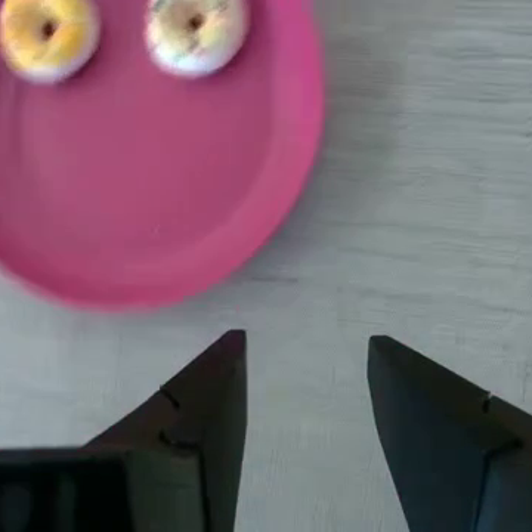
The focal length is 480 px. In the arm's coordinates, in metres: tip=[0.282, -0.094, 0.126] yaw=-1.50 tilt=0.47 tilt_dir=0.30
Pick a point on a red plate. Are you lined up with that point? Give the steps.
Red plate: pixel (133, 176)
Spot straight below the gripper: (323, 340)
Gap right in the image ≈ -0.097 m
Gap up in the image ≈ 0.086 m
Image right, in the arm's axes = (cos(yaw), sin(yaw)) = (cos(-1.50), sin(-1.50)) = (0.071, -0.997)
Image up, in the arm's axes = (-sin(yaw), cos(yaw)) = (0.997, 0.071)
Move = gap right · image right + gap up · image up = -0.097 · (0.071, -0.997) + 0.086 · (0.997, 0.071) = (0.079, 0.103) m
New position = tip + move = (0.282, -0.094) + (0.079, 0.103) = (0.361, 0.009) m
Distance to move = √(0.079² + 0.103²) = 0.130 m
Lined up (within 0.02 m)? 0.130 ≥ 0.02, so no
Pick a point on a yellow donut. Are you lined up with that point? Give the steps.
Yellow donut: pixel (48, 36)
Spot straight below the gripper: (323, 340)
Gap right in the image ≈ -0.139 m
Gap up in the image ≈ 0.158 m
Image right, in the arm's axes = (cos(yaw), sin(yaw)) = (cos(-1.50), sin(-1.50)) = (0.071, -0.997)
Image up, in the arm's axes = (-sin(yaw), cos(yaw)) = (0.997, 0.071)
Move = gap right · image right + gap up · image up = -0.139 · (0.071, -0.997) + 0.158 · (0.997, 0.071) = (0.148, 0.150) m
New position = tip + move = (0.282, -0.094) + (0.148, 0.150) = (0.430, 0.056) m
Distance to move = √(0.148² + 0.150²) = 0.211 m
Lined up (within 0.02 m)? 0.211 ≥ 0.02, so no
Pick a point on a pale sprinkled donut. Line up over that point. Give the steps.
Pale sprinkled donut: pixel (192, 30)
Spot straight below the gripper: (323, 340)
Gap right in the image ≈ -0.060 m
Gap up in the image ≈ 0.153 m
Image right, in the arm's axes = (cos(yaw), sin(yaw)) = (cos(-1.50), sin(-1.50)) = (0.071, -0.997)
Image up, in the arm's axes = (-sin(yaw), cos(yaw)) = (0.997, 0.071)
Move = gap right · image right + gap up · image up = -0.060 · (0.071, -0.997) + 0.153 · (0.997, 0.071) = (0.148, 0.071) m
New position = tip + move = (0.282, -0.094) + (0.148, 0.071) = (0.430, -0.023) m
Distance to move = √(0.148² + 0.071²) = 0.164 m
Lined up to begin with (within 0.02 m)? 0.164 ≥ 0.02, so no
